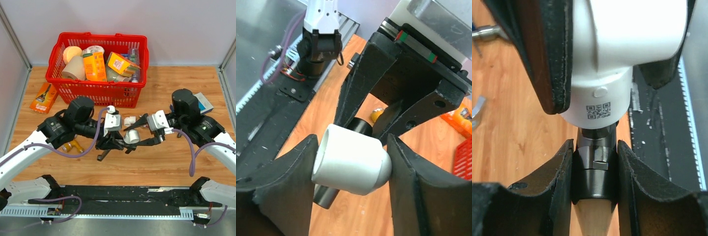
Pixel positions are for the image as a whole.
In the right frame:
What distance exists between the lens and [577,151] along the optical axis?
0.119 meters

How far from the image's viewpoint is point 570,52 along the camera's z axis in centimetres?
6.4

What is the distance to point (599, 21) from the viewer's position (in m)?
0.062

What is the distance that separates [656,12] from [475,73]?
448mm

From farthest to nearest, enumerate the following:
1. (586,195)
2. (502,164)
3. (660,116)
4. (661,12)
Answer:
(660,116)
(502,164)
(586,195)
(661,12)

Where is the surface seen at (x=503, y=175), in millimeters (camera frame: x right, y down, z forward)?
(-152, 102, 378)

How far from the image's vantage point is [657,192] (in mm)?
68

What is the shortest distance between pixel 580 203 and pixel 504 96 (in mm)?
363

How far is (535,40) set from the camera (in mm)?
66

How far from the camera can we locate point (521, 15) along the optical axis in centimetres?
7.0

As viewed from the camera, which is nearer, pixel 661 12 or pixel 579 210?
pixel 661 12

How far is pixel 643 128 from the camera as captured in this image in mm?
409

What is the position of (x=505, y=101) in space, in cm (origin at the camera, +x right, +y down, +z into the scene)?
(-16.4, -3.3, 41.8)

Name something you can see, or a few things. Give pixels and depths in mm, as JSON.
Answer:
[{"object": "dark grey faucet", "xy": [597, 164], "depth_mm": 111}]

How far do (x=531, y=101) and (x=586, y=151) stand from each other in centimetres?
33.0

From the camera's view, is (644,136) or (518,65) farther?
(518,65)

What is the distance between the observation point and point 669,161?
390 millimetres

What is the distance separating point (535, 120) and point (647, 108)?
220 millimetres
